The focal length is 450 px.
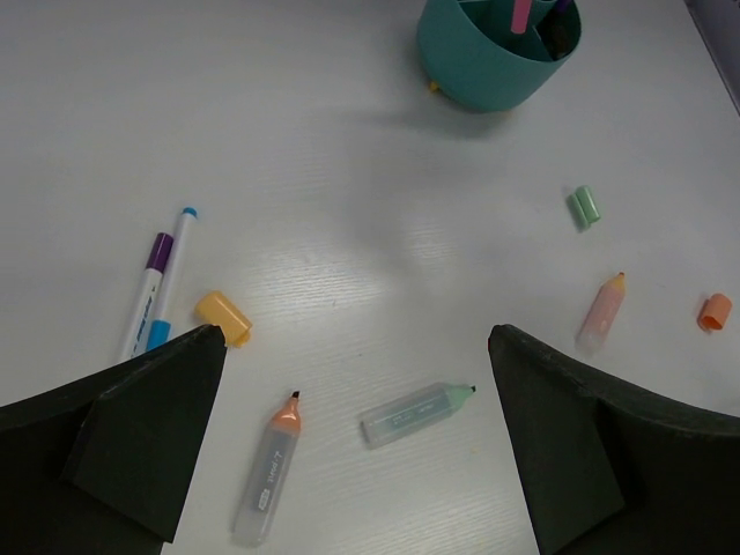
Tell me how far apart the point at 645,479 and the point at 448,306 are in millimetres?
342

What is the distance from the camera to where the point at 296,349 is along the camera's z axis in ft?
1.16

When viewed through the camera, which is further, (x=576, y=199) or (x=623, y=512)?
(x=576, y=199)

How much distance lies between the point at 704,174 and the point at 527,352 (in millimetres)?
638

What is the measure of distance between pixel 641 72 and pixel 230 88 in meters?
0.55

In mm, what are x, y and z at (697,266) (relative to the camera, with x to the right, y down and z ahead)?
(386, -21, 532)

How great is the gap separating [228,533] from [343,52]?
435 millimetres

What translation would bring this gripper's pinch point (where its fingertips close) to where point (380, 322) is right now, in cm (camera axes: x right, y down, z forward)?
(1.2, 1.6, 23.3)

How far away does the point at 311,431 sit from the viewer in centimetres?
33.9

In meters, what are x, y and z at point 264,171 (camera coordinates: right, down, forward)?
(-0.094, -0.096, 0.388)

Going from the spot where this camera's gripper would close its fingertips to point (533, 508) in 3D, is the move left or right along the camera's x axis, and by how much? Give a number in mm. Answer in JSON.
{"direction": "right", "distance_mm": 46}

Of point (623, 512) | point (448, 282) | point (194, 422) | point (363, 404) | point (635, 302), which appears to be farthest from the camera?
point (635, 302)

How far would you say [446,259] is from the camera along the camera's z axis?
0.42 m

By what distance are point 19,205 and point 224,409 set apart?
8.15 inches

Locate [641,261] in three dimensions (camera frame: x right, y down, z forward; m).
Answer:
(0.301, -0.025, 0.504)

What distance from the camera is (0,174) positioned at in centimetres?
32.1

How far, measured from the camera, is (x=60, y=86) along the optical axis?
0.35 metres

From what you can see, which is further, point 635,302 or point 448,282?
point 635,302

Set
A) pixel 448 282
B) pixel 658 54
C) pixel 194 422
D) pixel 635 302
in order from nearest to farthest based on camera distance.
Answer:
pixel 194 422
pixel 448 282
pixel 635 302
pixel 658 54

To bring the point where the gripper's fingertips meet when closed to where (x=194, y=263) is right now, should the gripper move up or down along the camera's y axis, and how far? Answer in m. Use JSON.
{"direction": "up", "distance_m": 0.032}

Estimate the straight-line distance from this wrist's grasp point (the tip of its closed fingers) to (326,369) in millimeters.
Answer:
215

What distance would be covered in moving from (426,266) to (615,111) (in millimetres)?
363

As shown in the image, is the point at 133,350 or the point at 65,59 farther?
the point at 65,59

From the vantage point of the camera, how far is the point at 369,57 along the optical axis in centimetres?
46.4

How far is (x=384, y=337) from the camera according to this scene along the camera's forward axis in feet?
1.25

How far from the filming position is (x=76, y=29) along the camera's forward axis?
37.2 centimetres

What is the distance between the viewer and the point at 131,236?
0.34 meters
